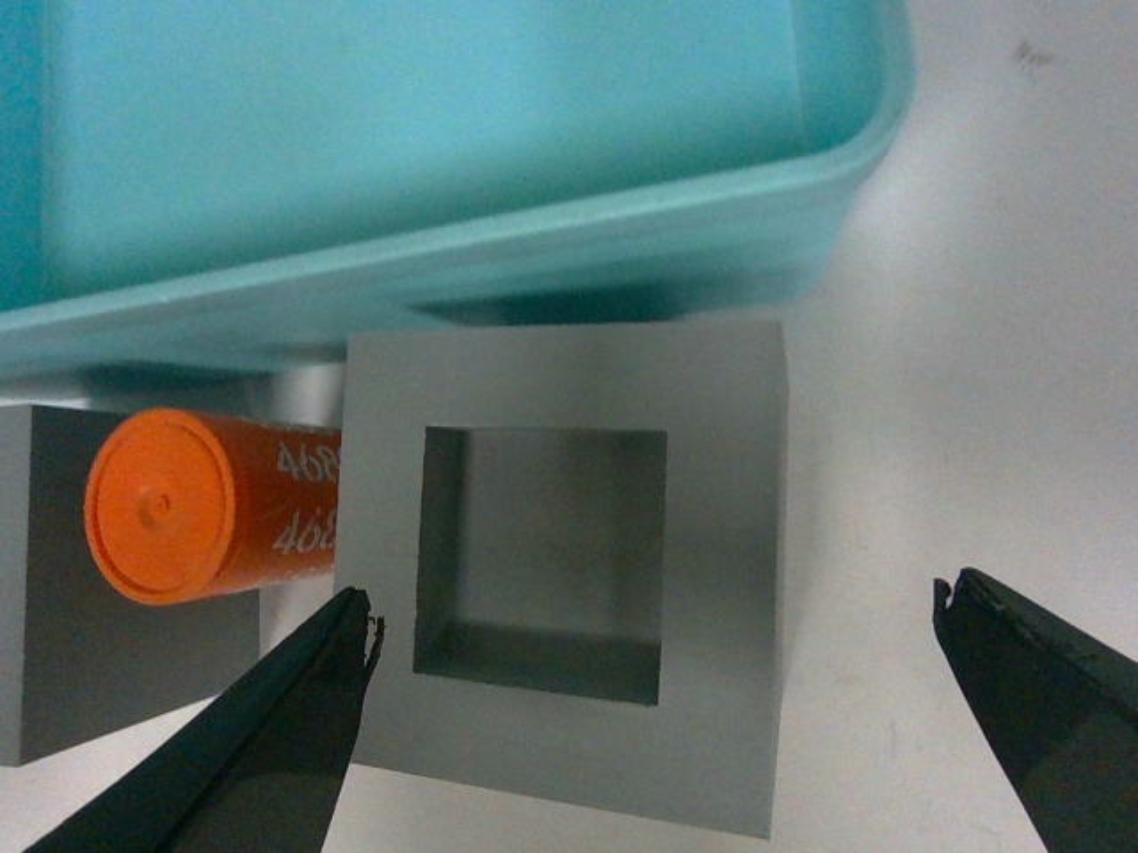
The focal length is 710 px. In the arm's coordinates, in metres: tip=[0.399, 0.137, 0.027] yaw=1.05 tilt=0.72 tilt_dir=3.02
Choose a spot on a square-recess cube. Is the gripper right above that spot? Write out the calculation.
Square-recess cube: at (729, 462)
Where the gripper would land: (665, 580)
Gap right in the image ≈ 0.012 m
Gap up in the image ≈ 0.022 m
Image right, in the arm's axes = (cos(yaw), sin(yaw)) = (cos(1.05), sin(1.05)) = (0.498, 0.867)
Image up, in the arm's axes = (-sin(yaw), cos(yaw)) = (-0.867, 0.498)
Move = gap right × image right + gap up × image up = 0.012 × (0.498, 0.867) + 0.022 × (-0.867, 0.498) = (-0.013, 0.021) m
New position = tip + move = (0.399, 0.137) + (-0.013, 0.021) = (0.386, 0.158) m
Length of the move = √((-0.013)² + 0.021²) = 0.025 m
Lined up (within 0.02 m)? 0.025 ≥ 0.02, so no
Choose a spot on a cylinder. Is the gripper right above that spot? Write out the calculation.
Cylinder: at (180, 507)
Where the gripper would land: (665, 580)
Gap right in the image ≈ -0.115 m
Gap up in the image ≈ 0.013 m
Image right, in the arm's axes = (cos(yaw), sin(yaw)) = (cos(1.05), sin(1.05)) = (0.498, 0.867)
Image up, in the arm's axes = (-sin(yaw), cos(yaw)) = (-0.867, 0.498)
Move = gap right × image right + gap up × image up = -0.115 × (0.498, 0.867) + 0.013 × (-0.867, 0.498) = (-0.069, -0.093) m
New position = tip + move = (0.399, 0.137) + (-0.069, -0.093) = (0.330, 0.044) m
Length of the move = √((-0.069)² + (-0.093)²) = 0.116 m
Lined up (within 0.02 m)? 0.116 ≥ 0.02, so no
